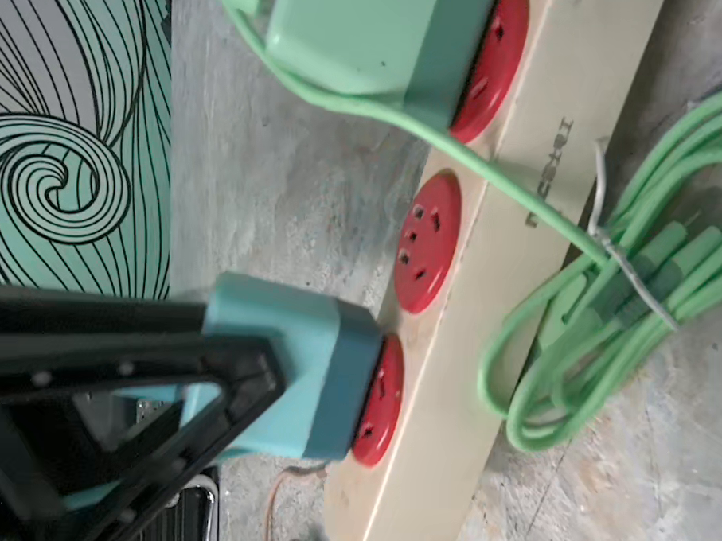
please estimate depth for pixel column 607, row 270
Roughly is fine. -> 0.13 m
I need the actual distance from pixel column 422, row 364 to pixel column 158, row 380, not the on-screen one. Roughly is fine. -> 0.07 m
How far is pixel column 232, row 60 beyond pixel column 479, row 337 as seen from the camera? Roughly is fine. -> 0.32 m
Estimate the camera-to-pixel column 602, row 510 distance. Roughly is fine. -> 0.14 m
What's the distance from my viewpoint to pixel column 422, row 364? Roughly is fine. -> 0.14 m
